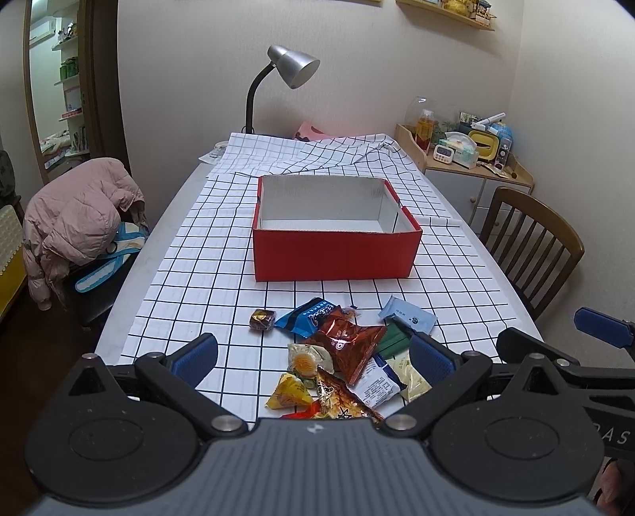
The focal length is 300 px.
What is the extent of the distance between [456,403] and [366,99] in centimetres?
129.4

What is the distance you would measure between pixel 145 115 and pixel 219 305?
44.20 inches

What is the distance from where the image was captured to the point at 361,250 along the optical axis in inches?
18.80

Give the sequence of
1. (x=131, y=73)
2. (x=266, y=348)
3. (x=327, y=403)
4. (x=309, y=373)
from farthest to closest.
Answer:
1. (x=131, y=73)
2. (x=266, y=348)
3. (x=309, y=373)
4. (x=327, y=403)

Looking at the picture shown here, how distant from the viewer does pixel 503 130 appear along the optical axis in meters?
1.073

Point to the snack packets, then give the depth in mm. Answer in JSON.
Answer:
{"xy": [349, 341], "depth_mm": 358}

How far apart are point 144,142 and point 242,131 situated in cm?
50.9

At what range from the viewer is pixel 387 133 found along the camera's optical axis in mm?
1213

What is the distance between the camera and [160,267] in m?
0.513

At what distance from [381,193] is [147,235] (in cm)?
100.7

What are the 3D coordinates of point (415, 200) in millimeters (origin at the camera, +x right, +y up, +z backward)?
(287, 183, -802)

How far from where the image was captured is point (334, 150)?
101.6cm

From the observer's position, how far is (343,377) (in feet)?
1.204

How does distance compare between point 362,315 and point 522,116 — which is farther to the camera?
point 522,116

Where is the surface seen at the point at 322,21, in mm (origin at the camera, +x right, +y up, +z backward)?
(28, 966, -888)

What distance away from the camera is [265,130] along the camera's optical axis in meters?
1.177

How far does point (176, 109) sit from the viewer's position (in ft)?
3.474

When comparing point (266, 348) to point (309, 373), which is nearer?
point (309, 373)

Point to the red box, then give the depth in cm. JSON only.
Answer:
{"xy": [335, 246], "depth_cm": 46.9}
